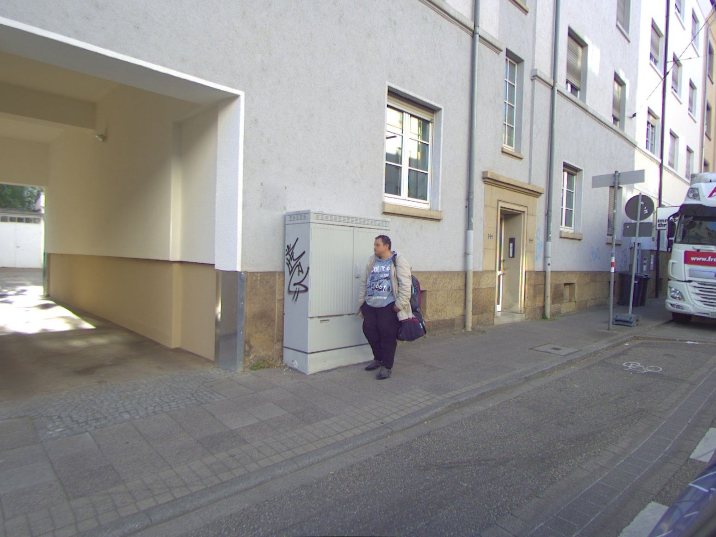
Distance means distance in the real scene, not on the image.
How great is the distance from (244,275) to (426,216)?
357cm

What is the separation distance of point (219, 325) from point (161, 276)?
1.93m

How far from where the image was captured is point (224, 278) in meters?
5.17

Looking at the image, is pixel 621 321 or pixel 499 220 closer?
pixel 499 220

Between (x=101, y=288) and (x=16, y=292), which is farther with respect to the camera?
(x=16, y=292)

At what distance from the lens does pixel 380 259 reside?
5312 millimetres

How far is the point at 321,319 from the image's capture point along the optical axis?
523 cm

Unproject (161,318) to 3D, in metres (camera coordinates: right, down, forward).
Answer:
(-2.94, 0.72, 6.58)

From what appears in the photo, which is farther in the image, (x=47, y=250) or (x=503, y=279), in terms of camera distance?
(x=47, y=250)

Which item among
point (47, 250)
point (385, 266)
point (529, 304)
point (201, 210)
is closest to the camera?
point (385, 266)

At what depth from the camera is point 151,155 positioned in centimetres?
662

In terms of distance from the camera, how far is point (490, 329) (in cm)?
831

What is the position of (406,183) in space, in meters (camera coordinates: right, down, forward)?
(0.81, -1.37, 7.40)

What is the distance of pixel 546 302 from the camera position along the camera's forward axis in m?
10.9

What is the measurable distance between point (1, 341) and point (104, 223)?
2931 millimetres

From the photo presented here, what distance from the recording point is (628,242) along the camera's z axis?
1561 centimetres

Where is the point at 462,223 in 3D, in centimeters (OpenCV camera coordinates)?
(192, -80, 824)

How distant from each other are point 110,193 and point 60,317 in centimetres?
250

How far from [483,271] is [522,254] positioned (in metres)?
1.83

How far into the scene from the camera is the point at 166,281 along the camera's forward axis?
6.43 metres

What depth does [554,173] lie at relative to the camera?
35.2 feet

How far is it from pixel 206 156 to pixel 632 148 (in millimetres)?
15182

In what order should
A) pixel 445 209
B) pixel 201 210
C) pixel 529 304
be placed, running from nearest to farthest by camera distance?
pixel 201 210 < pixel 445 209 < pixel 529 304
